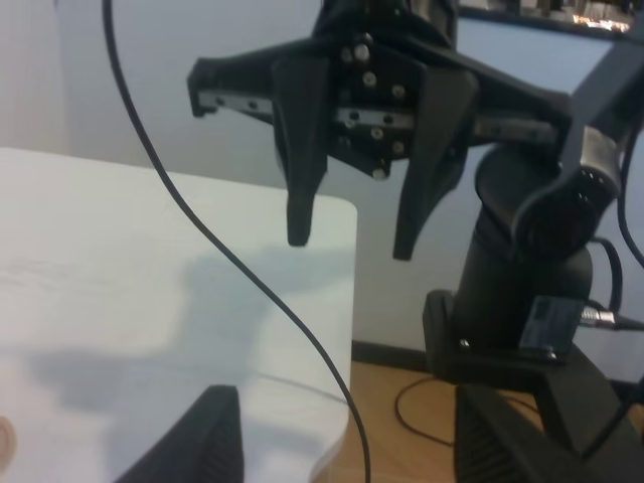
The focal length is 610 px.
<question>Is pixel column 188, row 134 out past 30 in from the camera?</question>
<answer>yes</answer>
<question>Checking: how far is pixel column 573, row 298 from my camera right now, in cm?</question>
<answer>57.4 cm</answer>
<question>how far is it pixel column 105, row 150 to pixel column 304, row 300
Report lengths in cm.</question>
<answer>102.6 cm</answer>
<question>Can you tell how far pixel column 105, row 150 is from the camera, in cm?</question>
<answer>144.6 cm</answer>
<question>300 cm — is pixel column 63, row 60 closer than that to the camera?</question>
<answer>yes</answer>
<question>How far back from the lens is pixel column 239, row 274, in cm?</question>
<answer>59.5 cm</answer>
